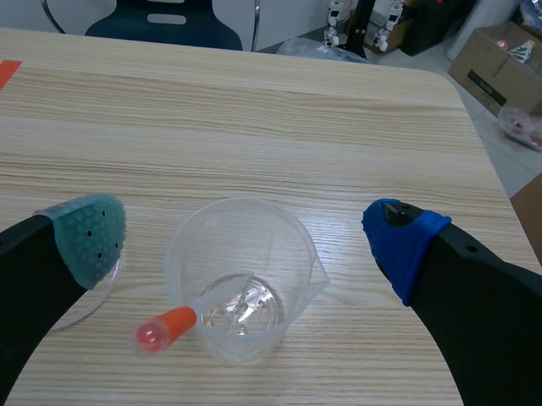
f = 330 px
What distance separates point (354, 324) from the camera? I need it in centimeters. Roughly 24.6 centimeters
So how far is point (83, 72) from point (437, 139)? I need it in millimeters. Roughly 407 millimeters
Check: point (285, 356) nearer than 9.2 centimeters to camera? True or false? False
